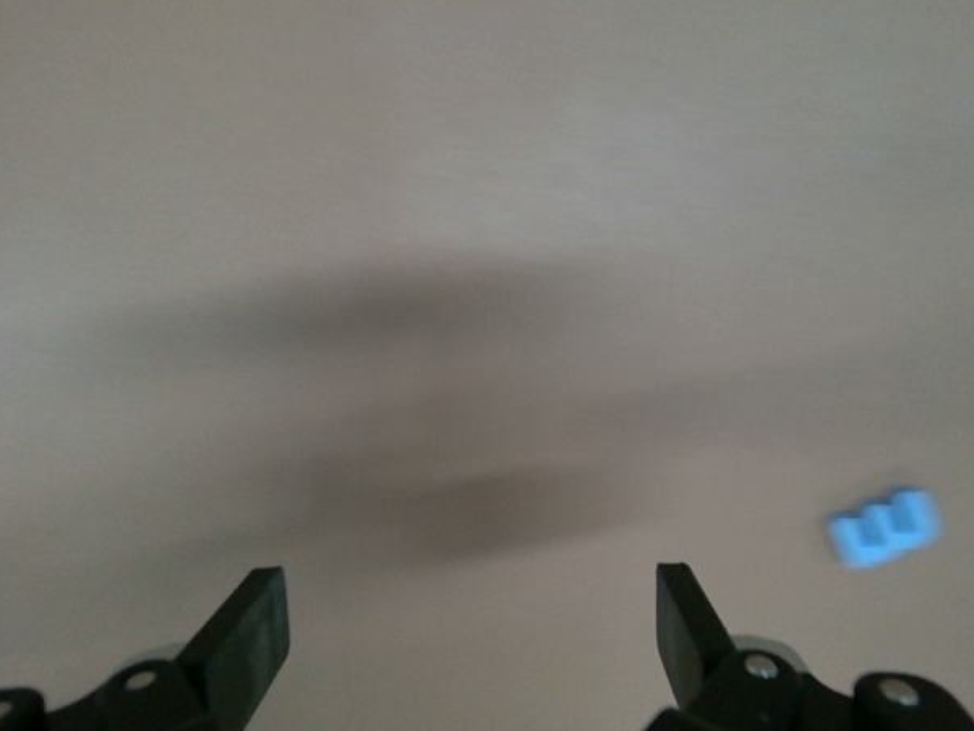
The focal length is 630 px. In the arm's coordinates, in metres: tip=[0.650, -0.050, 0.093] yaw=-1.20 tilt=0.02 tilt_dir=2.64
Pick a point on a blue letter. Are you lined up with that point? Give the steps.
Blue letter: pixel (884, 527)
Going straight down, the gripper lands at: (490, 460)
Gap right in the image ≈ 0.164 m
Gap up in the image ≈ -0.031 m
Image right, in the arm's axes = (cos(yaw), sin(yaw)) = (cos(-1.20), sin(-1.20)) = (0.362, -0.932)
Image up, in the arm's axes = (-sin(yaw), cos(yaw)) = (0.932, 0.362)
Move = gap right · image right + gap up · image up = 0.164 · (0.362, -0.932) + (-0.031) · (0.932, 0.362) = (0.030, -0.164) m
Goal = tip + move = (0.650, -0.050) + (0.030, -0.164) = (0.680, -0.214) m
Distance to move = √(0.030² + (-0.164)²) = 0.167 m
Lined up (within 0.02 m)? 0.167 ≥ 0.02, so no
